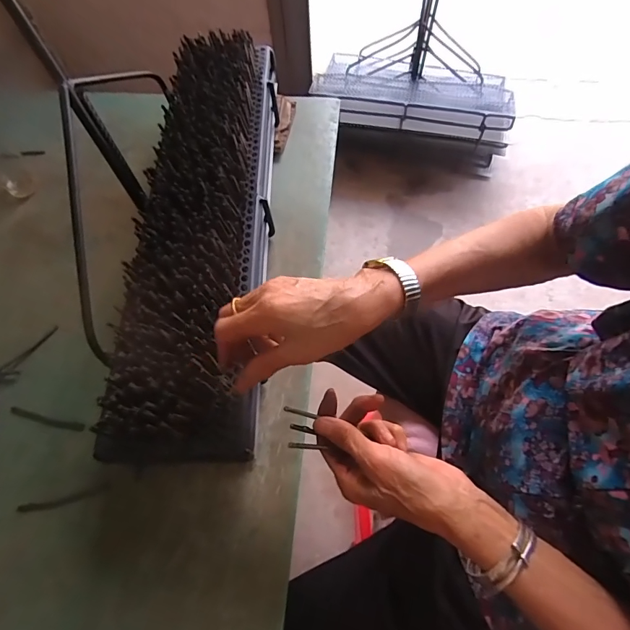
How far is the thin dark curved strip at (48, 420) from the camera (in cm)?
47.5
